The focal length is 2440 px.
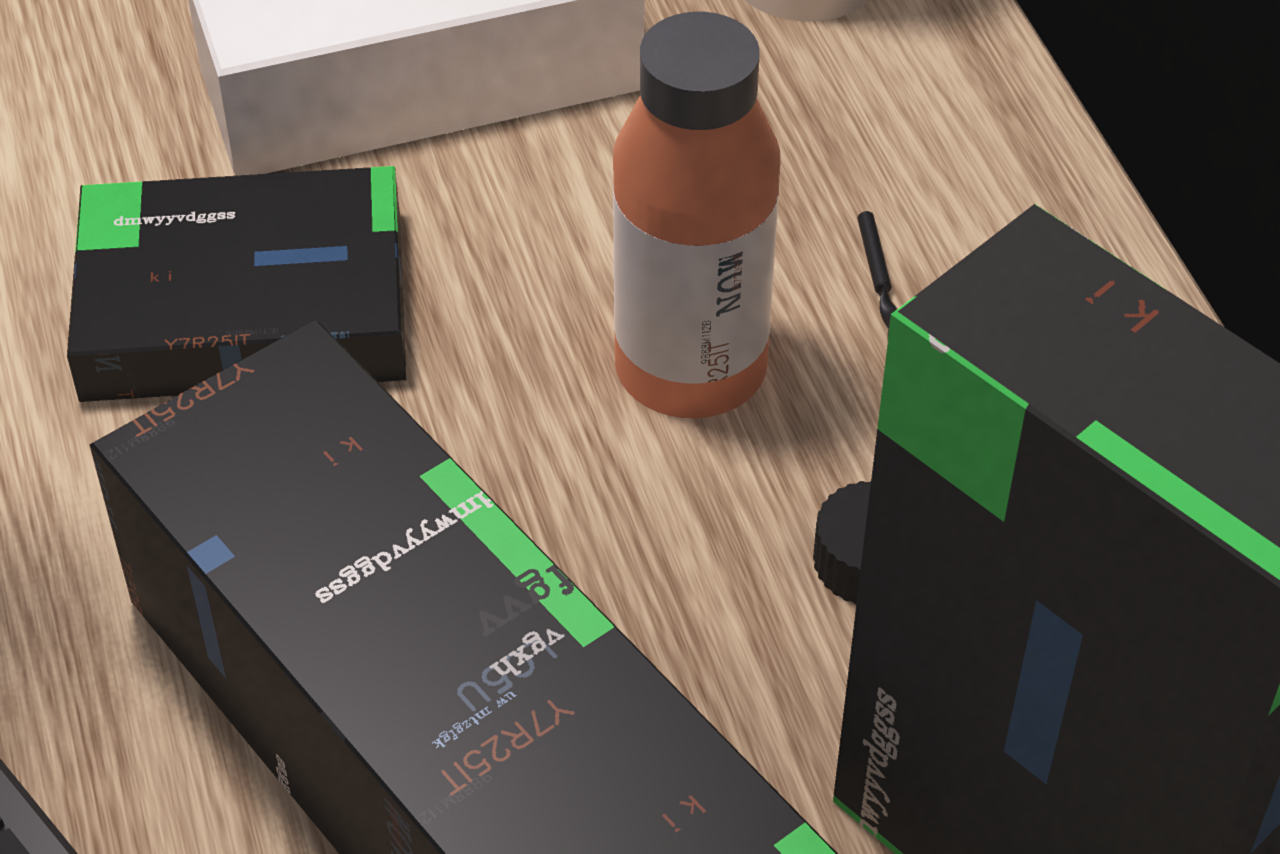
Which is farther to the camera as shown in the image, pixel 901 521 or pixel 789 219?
pixel 789 219

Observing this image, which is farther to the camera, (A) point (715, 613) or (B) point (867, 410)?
(B) point (867, 410)

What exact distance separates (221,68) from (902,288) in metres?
0.209

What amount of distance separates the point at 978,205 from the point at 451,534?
240 millimetres

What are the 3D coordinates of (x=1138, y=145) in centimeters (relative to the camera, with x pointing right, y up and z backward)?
(29.3, 16.6, -143.6)

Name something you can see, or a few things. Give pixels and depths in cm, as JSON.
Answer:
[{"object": "bottle", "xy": [695, 221], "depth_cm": 62.6}, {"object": "box", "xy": [231, 276], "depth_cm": 69.2}]

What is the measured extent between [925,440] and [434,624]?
134mm

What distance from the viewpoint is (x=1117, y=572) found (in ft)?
1.511

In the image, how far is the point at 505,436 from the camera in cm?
68.1

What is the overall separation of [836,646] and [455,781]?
0.460ft

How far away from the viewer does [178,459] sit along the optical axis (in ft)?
1.933

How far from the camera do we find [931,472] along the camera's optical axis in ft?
1.604

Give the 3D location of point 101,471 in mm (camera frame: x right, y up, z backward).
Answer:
(-132, -11, -597)

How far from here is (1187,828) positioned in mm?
492

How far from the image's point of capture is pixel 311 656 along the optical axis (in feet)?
1.812

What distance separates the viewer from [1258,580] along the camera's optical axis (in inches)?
16.94

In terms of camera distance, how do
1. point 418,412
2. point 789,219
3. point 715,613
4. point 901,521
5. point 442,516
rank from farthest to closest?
point 789,219, point 418,412, point 715,613, point 442,516, point 901,521

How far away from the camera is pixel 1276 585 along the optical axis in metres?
0.427
